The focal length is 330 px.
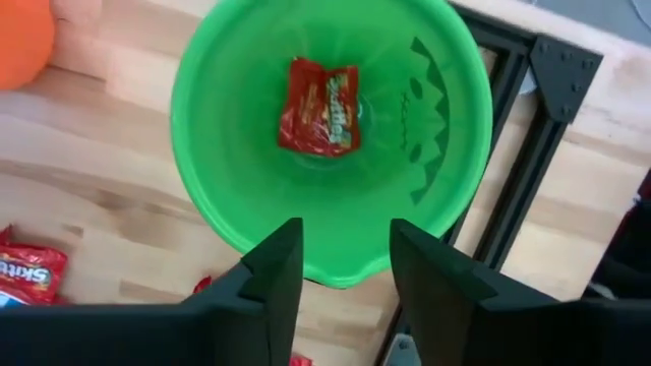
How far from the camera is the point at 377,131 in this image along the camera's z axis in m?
0.295

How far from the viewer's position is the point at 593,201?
32.8cm

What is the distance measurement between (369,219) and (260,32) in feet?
0.446

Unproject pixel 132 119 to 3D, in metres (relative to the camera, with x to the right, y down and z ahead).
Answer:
(-0.173, -0.055, 0.300)

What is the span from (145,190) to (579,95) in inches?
15.73

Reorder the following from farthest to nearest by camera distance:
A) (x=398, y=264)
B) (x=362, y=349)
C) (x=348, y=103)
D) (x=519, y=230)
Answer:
(x=362, y=349)
(x=519, y=230)
(x=348, y=103)
(x=398, y=264)

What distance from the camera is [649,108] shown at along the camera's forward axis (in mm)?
309

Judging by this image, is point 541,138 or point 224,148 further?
point 541,138

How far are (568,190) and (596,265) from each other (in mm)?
94

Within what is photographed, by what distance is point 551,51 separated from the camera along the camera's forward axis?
274 mm

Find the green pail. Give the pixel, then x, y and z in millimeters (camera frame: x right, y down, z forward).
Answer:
(427, 193), at (65, 9, 207)

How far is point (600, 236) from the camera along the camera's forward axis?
1.104ft

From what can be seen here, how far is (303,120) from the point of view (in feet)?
0.944

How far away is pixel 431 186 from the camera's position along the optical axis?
0.677 feet

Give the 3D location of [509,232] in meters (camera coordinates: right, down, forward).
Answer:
(0.177, 0.050, 0.314)

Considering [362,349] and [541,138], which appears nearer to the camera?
[541,138]

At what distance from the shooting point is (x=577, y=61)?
276 millimetres

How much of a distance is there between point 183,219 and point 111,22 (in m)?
0.183
